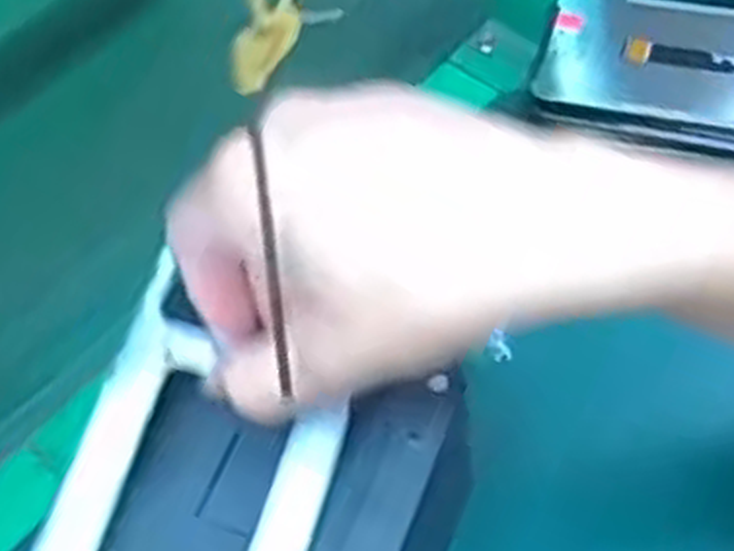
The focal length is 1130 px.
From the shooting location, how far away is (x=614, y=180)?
320mm

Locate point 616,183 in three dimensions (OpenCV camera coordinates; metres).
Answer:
(0.071, -0.026, 0.320)

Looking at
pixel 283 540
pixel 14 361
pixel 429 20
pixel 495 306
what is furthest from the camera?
pixel 429 20

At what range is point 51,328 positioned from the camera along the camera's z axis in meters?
0.532

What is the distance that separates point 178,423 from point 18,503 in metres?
0.145

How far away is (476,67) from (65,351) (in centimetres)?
24.5

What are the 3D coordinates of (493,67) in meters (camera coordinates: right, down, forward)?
(0.066, -0.107, 0.584)

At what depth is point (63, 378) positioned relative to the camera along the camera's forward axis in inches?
20.35

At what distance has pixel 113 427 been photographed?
365 millimetres

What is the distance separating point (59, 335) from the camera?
1.735 ft

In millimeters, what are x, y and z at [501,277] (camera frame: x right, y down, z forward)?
(36, 0, 304)

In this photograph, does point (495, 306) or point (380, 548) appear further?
point (380, 548)

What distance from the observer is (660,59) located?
1.737 feet

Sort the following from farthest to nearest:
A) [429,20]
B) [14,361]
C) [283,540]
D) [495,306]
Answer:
[429,20] > [14,361] > [283,540] > [495,306]

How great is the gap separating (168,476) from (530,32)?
1.091 ft

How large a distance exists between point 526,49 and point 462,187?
29.4 centimetres

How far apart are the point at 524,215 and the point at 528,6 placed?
30.6 centimetres

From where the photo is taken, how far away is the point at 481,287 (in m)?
0.303

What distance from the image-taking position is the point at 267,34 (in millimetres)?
273

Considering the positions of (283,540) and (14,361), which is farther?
(14,361)

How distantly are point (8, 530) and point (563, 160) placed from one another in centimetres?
28.8

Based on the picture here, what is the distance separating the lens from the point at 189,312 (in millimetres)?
378
